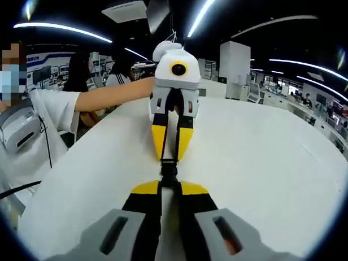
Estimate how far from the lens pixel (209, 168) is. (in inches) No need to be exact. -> Pixel (209, 168) has a depth from the camera of 7 inches.
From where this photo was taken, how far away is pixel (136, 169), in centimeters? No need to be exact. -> Along the camera's viewing axis, pixel (136, 169) is 16 centimeters out.
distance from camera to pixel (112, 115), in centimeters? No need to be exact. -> The distance between the lens and pixel (112, 115) is 33 centimeters.
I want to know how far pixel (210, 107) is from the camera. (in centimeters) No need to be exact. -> From the lens, pixel (210, 107) is about 45 centimeters away.
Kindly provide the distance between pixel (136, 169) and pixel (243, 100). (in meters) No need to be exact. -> In the real scene, pixel (136, 169) and pixel (243, 100) are separated by 4.00 meters, point to point.
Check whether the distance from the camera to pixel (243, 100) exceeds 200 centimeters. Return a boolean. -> true
